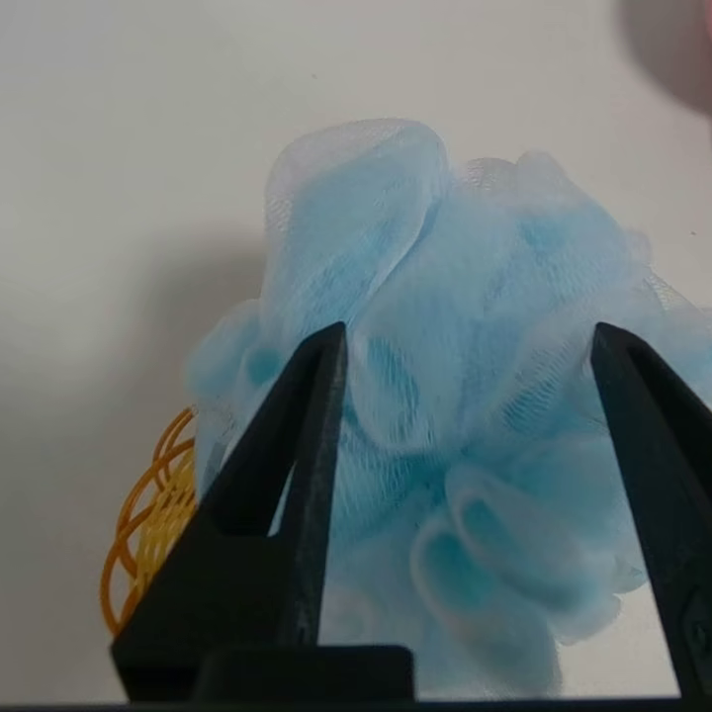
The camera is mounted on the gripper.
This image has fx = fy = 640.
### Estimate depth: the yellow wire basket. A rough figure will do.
215 millimetres

